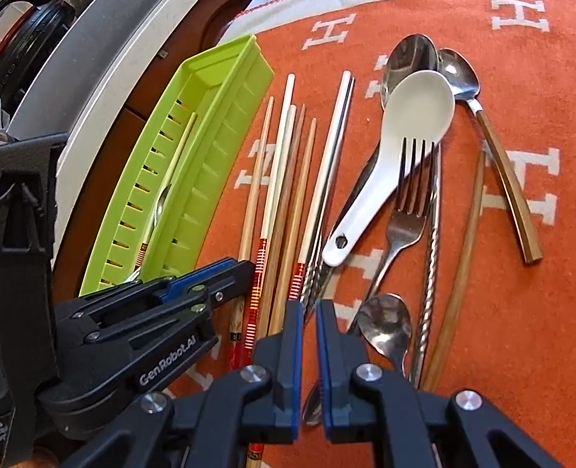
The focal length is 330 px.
Prompt: Check the photo: how much farther is the spot at 363,10 than the spot at 115,346?
Response: Something like 13.8 cm.

Prompt: Which one is deeper in the image, the spot at 328,240 or the spot at 139,78?
Response: It would be the spot at 139,78.

Prompt: distance camera the spot at 73,248
Response: Its depth is about 36.0 cm.

Prompt: what depth is the spot at 99,152 at
Response: Around 36.0 cm.

Prompt: What's the z-distance of the spot at 286,89 from the camera?
Response: Its depth is about 25.7 cm.

